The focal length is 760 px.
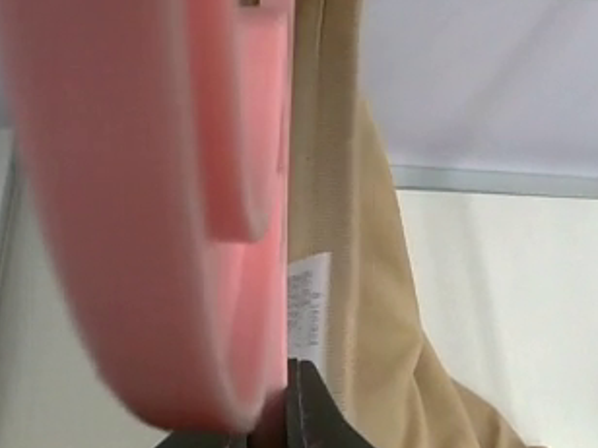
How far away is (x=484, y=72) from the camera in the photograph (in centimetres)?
59.7

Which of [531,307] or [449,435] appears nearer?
[449,435]

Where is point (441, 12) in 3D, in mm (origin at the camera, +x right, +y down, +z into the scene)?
(100, -147, 545)

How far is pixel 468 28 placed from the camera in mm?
558

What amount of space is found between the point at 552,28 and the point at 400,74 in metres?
0.113

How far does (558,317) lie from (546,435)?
104 millimetres

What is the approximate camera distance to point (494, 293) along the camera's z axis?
621mm

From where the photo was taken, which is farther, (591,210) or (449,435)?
(591,210)

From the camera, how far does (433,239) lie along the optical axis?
643 millimetres

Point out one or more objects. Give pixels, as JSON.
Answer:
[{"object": "shirt", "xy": [387, 336]}, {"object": "pink hanger", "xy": [127, 160]}]

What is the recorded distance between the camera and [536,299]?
0.624m

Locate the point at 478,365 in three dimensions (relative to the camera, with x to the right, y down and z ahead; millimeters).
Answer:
(139, 111, 584)

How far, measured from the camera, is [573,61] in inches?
23.18

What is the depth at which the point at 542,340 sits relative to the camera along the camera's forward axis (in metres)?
0.604

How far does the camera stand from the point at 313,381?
0.396 ft

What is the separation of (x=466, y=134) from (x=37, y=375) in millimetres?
399

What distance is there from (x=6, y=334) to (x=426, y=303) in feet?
1.059
